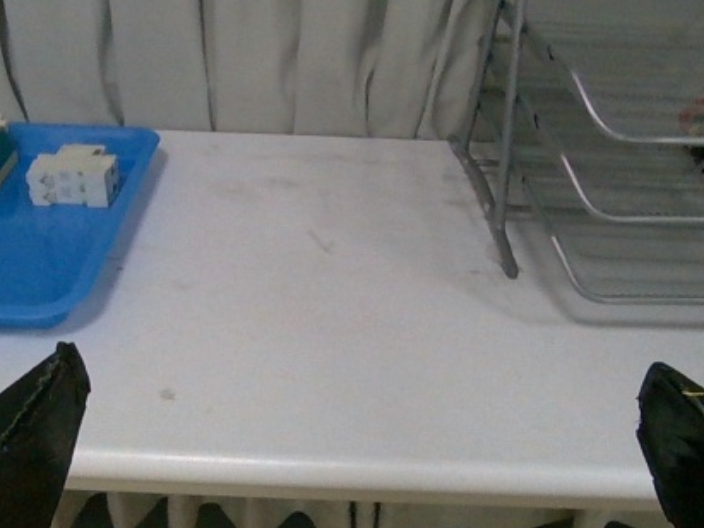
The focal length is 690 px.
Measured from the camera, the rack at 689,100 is 0.69 metres away.
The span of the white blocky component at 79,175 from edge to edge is 0.09 metres.
